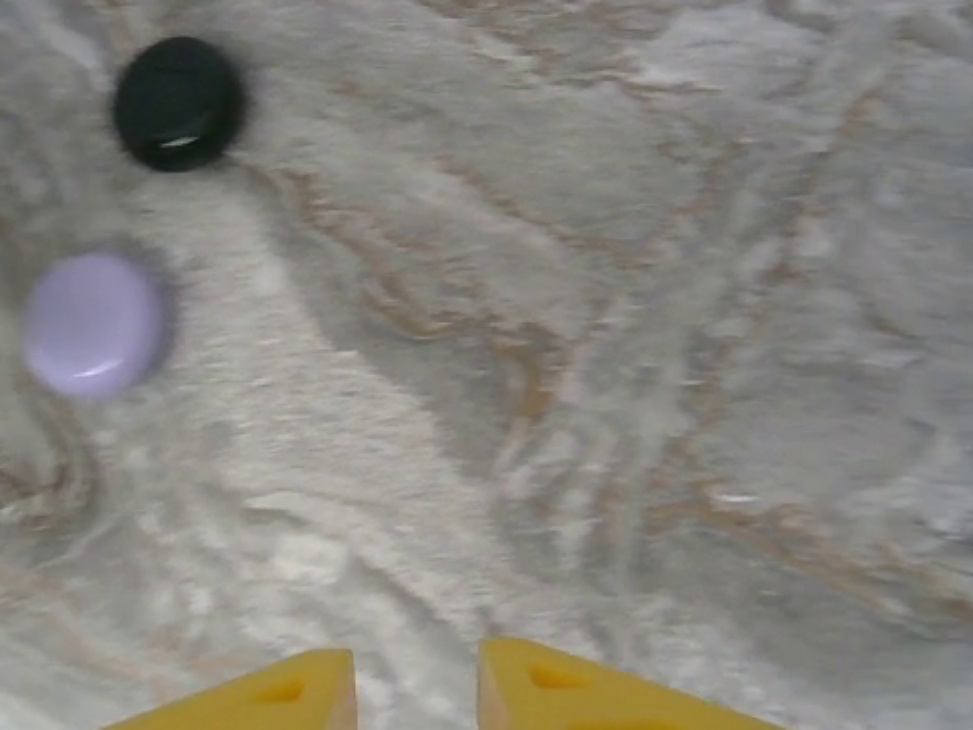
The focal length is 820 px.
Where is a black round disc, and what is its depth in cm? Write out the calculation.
Position in the image: (179, 102)
Endpoints: (130, 153), (226, 58)
Size in pixels = √((226 - 130)² + (153 - 58)²) = 135 px
Actual size ≈ 4.7 cm
Distance from the camera = focal length · actual size / size in pixels = 820 · 4.7 / 135 = 28.5 cm
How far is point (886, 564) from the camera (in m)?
0.213
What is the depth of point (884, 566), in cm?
21.3
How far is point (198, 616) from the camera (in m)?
0.251
